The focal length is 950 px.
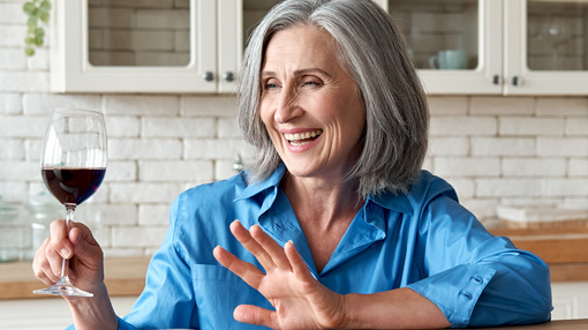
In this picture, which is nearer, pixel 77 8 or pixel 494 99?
pixel 77 8

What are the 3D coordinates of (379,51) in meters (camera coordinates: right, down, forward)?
(0.17, -0.23, 1.93)

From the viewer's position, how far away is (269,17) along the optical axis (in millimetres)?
1965

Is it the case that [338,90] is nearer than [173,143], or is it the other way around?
[338,90]

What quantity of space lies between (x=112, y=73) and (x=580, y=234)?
1.82 meters

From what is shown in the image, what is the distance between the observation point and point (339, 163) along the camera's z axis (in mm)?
1960

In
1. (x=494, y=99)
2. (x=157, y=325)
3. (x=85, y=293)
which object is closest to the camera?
(x=85, y=293)

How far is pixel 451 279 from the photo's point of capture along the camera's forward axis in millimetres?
1582

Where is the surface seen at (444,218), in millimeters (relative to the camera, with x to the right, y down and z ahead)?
(299, 106, 1873)

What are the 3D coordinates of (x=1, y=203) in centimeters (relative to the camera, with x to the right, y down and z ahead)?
(-104, 14, 337)

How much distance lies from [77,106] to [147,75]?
39 centimetres

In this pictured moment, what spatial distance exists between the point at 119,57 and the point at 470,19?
1259 mm

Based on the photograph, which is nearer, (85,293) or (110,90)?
(85,293)

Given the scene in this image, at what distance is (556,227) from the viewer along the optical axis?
3.51 meters

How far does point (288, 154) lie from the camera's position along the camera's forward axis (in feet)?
6.31

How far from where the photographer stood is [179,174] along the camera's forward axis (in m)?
3.51

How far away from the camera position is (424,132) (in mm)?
2055

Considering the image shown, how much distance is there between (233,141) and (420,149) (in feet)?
5.16

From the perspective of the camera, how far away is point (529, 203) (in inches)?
148

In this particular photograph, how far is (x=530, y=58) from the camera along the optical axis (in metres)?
3.45

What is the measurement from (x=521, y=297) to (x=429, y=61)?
1914mm

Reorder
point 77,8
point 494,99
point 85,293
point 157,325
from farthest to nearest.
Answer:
1. point 494,99
2. point 77,8
3. point 157,325
4. point 85,293

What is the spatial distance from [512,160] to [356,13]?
199 cm
